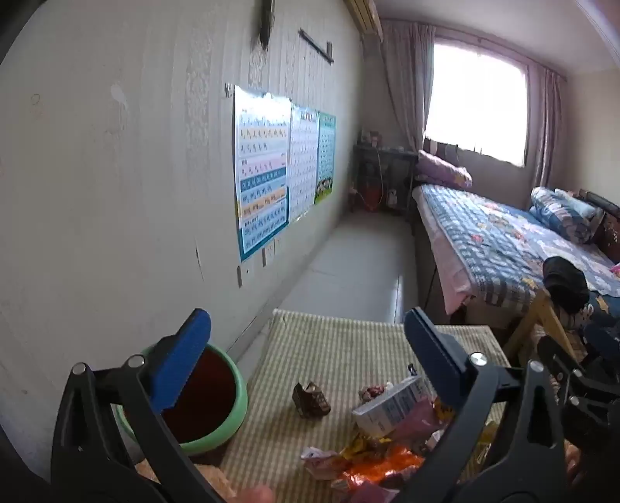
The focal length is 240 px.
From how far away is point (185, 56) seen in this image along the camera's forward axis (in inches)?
15.39

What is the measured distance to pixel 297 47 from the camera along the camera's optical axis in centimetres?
88.1

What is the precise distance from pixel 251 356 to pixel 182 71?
1056 millimetres

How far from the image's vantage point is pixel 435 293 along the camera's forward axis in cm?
96.7

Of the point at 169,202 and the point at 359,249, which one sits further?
the point at 359,249

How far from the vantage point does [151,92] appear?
350mm

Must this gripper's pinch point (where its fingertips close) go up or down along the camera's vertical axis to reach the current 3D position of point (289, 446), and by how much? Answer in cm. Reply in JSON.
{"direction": "down", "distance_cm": 26.6}

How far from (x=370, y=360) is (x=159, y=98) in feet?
2.334

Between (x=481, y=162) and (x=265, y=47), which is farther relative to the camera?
(x=481, y=162)

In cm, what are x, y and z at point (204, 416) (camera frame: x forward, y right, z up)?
(39.5, -23.6, -39.1)

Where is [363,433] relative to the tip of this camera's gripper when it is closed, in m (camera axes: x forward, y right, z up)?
(0.108, 0.074, -0.222)

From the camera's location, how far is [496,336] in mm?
600

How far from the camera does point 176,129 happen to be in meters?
0.454

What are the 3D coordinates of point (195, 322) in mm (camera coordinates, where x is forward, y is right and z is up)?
(92, -50, -35)

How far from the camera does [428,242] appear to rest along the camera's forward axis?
1.395 metres

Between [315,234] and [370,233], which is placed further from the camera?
[370,233]

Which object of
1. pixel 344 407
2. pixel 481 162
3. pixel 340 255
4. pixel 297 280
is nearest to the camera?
pixel 344 407

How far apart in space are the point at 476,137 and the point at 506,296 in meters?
2.615

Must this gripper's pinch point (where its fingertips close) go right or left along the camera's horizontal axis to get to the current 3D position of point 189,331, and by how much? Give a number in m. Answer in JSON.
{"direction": "left", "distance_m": 0.050}

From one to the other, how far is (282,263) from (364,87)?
2.459 m

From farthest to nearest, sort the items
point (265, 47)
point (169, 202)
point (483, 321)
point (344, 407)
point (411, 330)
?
point (265, 47)
point (483, 321)
point (169, 202)
point (344, 407)
point (411, 330)

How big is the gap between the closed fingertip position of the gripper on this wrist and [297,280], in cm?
125.8

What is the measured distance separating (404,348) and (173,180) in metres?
0.638

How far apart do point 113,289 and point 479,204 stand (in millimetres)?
2223

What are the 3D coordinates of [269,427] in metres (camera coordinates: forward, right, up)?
(0.286, -0.062, -0.287)

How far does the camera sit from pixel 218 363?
0.387 metres

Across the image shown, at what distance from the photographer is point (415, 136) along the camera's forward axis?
235.9cm
